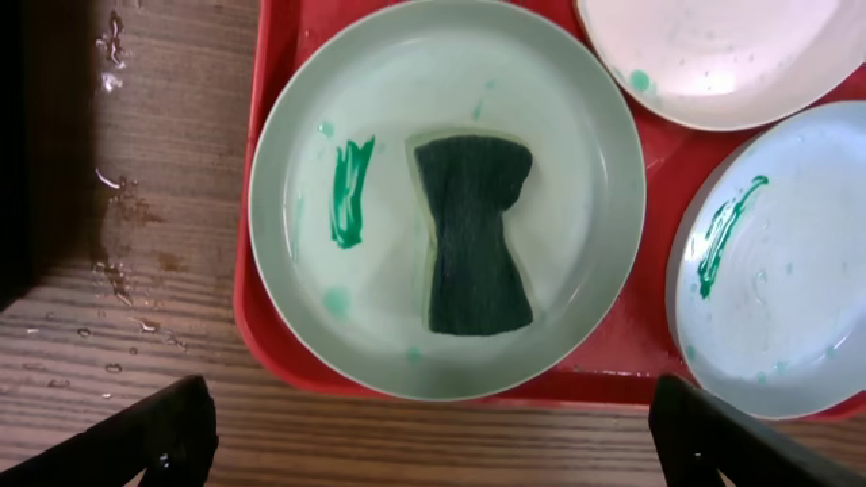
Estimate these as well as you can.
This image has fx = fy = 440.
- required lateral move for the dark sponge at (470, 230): right
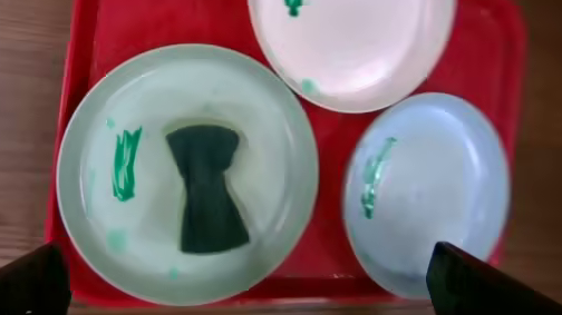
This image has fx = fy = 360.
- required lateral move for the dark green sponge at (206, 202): left
